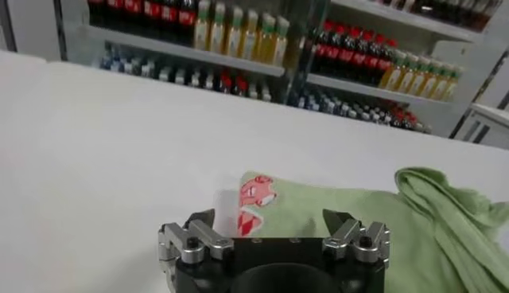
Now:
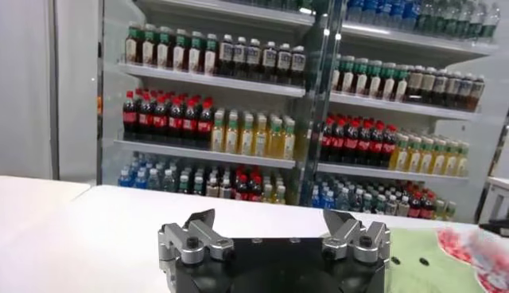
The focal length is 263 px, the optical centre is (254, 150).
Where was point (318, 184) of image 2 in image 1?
[305, 96]
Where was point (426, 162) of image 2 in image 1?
[417, 83]
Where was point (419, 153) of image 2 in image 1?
[412, 73]
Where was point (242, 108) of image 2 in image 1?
[231, 2]
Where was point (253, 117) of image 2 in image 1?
[243, 12]
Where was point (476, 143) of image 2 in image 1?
[471, 69]
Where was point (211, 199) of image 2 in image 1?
[193, 90]
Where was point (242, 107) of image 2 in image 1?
[232, 1]
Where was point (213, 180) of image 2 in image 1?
[195, 82]
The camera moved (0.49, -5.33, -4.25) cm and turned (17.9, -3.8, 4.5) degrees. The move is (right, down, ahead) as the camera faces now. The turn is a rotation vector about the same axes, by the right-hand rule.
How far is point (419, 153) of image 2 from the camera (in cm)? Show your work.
In image 1: (412, 73)
Lens distortion: small
Corrected for the turn = (412, 73) rotated by (-17.9, 3.8, -4.5) degrees = (425, 143)
Disparity in y = 143 - 153 = -10 px
Pixels from centre = 143 - 150 = -7 px
Depth = (focal length · move down - pixels from centre · move ahead) / disparity = (263 · (-5.33) - (-7) · (-4.25)) / (-10) = (-1401.79 - 29.75) / (-10) = -1431.54 / (-10) = 143.2 cm
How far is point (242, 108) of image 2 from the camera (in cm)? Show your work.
In image 1: (231, 2)
Lens distortion: small
Corrected for the turn = (231, 2) rotated by (-17.9, 3.8, -4.5) degrees = (243, 98)
Disparity in y = 98 - 108 = -10 px
Pixels from centre = 98 - 150 = -52 px
Depth = (focal length · move down - pixels from centre · move ahead) / disparity = (263 · (-5.33) - (-52) · (-4.25)) / (-10) = (-1401.79 - 221) / (-10) = -1622.79 / (-10) = 162.3 cm
